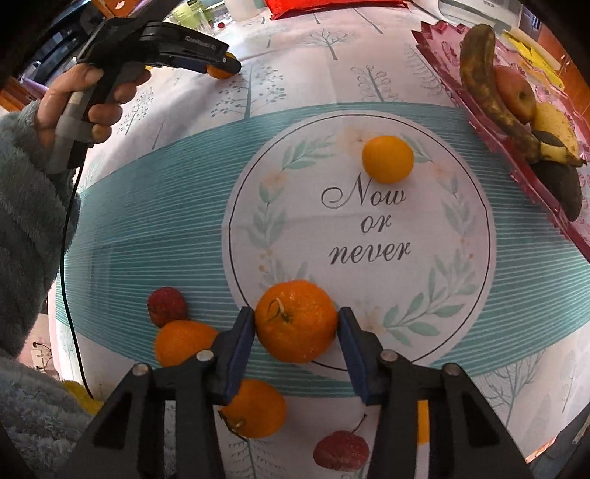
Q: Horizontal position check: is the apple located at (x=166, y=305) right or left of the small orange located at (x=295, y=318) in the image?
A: left
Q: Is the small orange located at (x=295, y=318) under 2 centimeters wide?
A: Nope
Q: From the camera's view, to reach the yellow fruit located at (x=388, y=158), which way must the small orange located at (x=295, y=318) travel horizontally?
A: right
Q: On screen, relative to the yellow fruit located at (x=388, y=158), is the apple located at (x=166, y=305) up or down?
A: down
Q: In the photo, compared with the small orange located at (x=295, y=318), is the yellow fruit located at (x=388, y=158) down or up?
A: up
